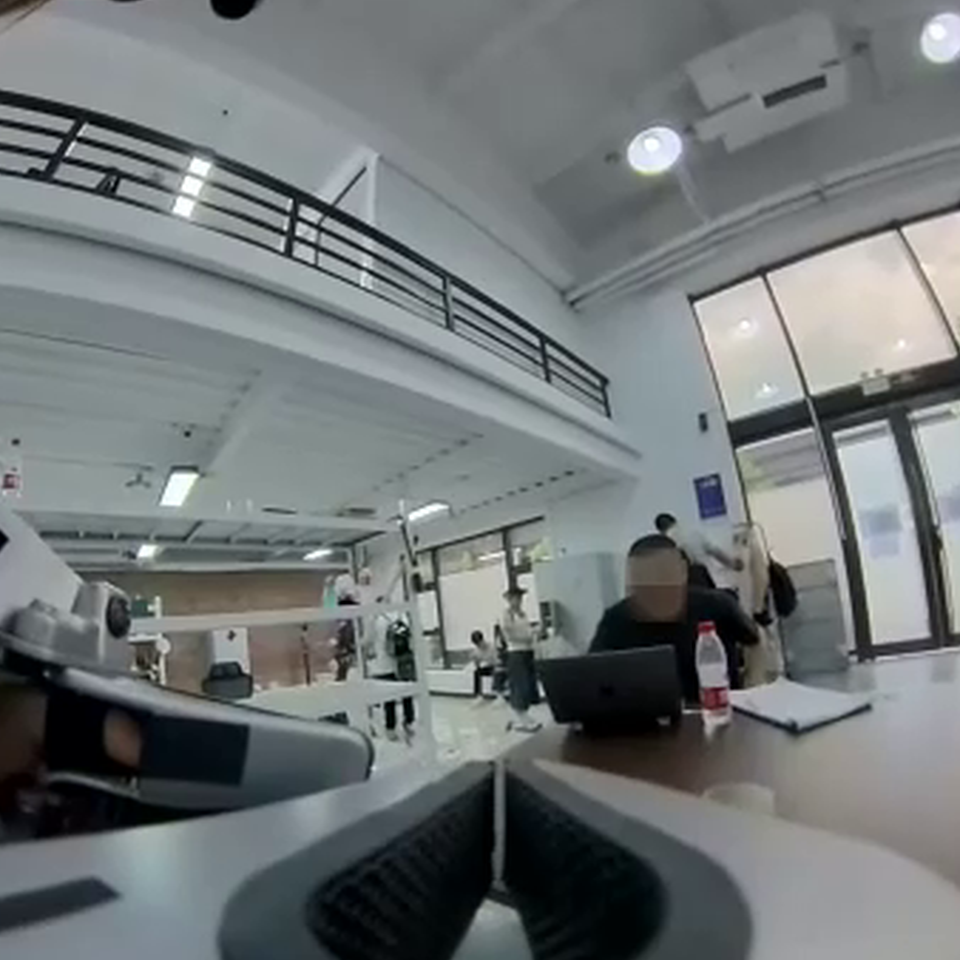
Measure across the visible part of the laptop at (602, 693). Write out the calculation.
Actual span ≈ 29.1 cm
Opposite edges: (546, 699), (679, 685)
Span in pixels = √((679 − 546)² + (699 − 685)²) = 134 px
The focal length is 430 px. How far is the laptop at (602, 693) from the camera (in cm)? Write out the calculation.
Distance = focal length × actual span / span in pixels = 430 × 29.1 / 134 = 93.4 cm
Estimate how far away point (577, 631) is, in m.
4.235
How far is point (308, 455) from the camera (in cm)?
343.1
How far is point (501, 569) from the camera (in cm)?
547.1
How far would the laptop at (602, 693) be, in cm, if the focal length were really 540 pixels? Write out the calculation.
Distance = focal length × actual span / span in pixels = 540 × 29.1 / 134 = 117.3 cm
